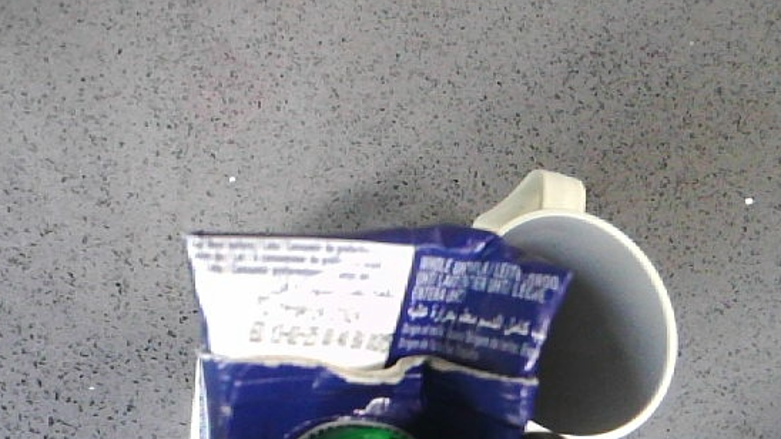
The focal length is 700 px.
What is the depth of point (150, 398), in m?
0.309
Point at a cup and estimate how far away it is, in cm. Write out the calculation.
Location: (609, 358)
Endpoints: (548, 171), (618, 436)
Span in the image = sqrt((618 - 548)^2 + (436 - 171)^2) = 274 px
Actual span: about 10.4 cm
Depth = focal length * actual span / span in the image = 700 * 10.4 / 274 = 26.6 cm
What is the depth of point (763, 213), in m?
0.398
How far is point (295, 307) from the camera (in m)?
0.117
